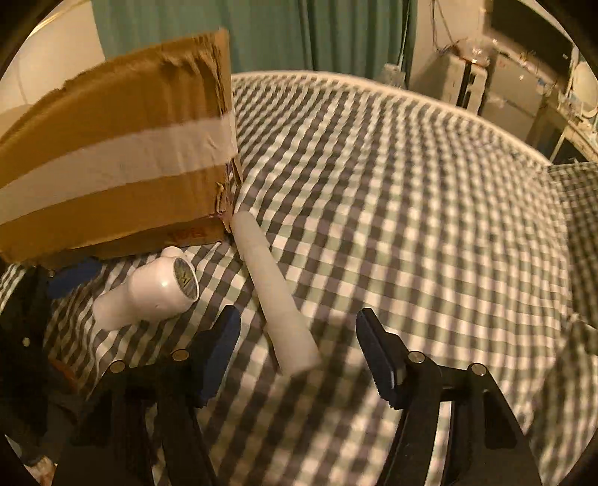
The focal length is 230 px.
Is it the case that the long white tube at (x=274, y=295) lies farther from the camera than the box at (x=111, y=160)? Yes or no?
yes
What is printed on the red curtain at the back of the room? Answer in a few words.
The curtain is green, not red.
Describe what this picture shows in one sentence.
A gripper's two dark fingers reach over a checkered cloth on which lie a long white tube-like object, another rounded white object and a taped cardboard box, with a curtain and furniture in the background.
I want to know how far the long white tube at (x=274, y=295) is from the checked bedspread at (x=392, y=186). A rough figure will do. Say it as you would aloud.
thirteen centimetres
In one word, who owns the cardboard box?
Unknown
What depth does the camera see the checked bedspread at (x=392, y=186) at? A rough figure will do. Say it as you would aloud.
eighteen centimetres
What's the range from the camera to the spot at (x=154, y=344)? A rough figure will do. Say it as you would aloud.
fourteen centimetres
